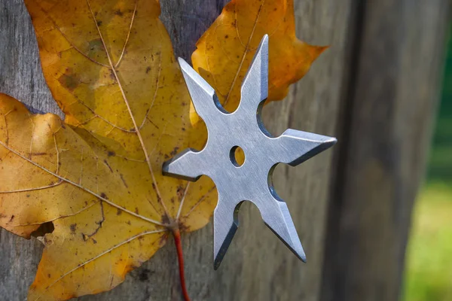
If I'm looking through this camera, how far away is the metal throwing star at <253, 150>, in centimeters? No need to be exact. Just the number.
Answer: 29
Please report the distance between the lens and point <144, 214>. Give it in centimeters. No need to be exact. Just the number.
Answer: 31
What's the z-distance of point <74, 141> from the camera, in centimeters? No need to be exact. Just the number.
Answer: 30
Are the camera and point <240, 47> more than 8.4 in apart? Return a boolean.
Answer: True
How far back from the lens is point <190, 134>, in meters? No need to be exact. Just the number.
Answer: 0.32
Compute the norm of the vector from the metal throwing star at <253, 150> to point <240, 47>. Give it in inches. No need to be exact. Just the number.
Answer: 2
